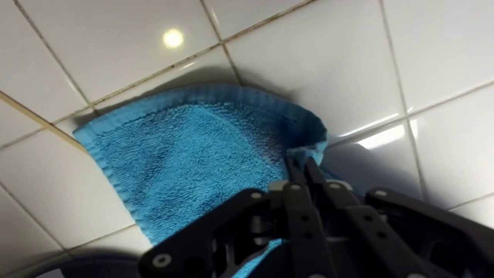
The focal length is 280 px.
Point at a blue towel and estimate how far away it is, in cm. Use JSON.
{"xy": [185, 166], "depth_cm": 22.7}
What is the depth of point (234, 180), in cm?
23.1
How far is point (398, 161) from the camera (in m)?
0.247
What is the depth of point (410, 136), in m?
0.237
